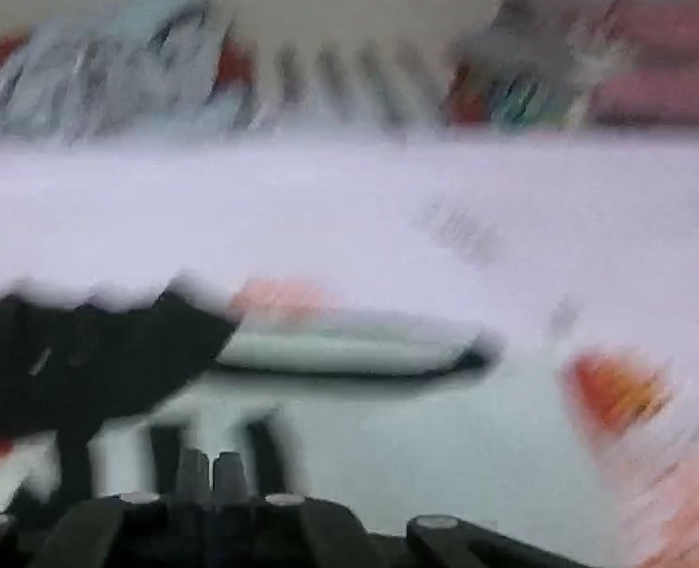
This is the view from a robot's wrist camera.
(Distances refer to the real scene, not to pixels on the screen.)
Distance of point 6,80 relative to point 291,384? Reply in plain English. The vector from point 291,384 to point 6,80 has a length of 112.7 cm.
Distance of point 144,266 relative to point 607,240? Reply in plain English. The vector from point 607,240 to point 144,266 has a length of 28.7 cm.
Distance of point 386,452 relative to point 525,40? Reply in plain English. The vector from point 525,40 to point 386,452 has a length of 108.0 cm.
